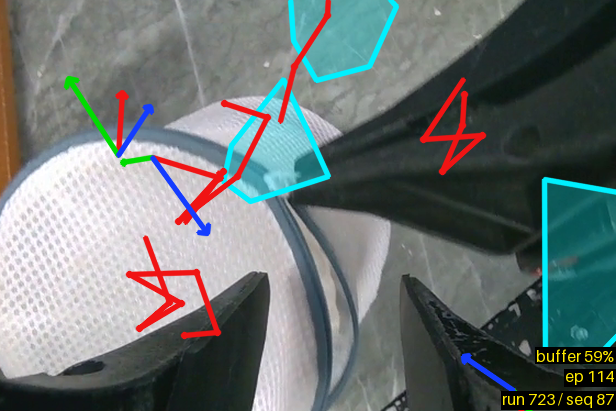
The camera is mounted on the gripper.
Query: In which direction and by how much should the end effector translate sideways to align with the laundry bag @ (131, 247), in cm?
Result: 8.0 cm to the left
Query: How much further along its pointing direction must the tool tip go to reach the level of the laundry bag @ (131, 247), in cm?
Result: Approximately 2.8 cm
